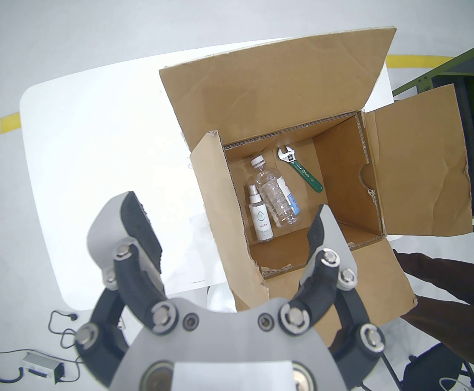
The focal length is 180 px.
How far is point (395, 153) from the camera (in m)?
0.279
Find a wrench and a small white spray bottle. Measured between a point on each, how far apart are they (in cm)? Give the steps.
Wrench: at (289, 156), depth ~ 44.0 cm
Small white spray bottle: at (257, 207), depth ~ 41.3 cm
Gap across the image ~ 14.9 cm
Depth gap = 44.0 - 41.3 = 2.7 cm
Total distance = sqrt(gap across the image**2 + depth gap**2) = sqrt(14.9**2 + 2.7**2) = 15.1 cm
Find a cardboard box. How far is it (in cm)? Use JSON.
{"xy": [390, 169], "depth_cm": 29.0}
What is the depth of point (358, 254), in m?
0.303
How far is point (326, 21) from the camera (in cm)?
104.5
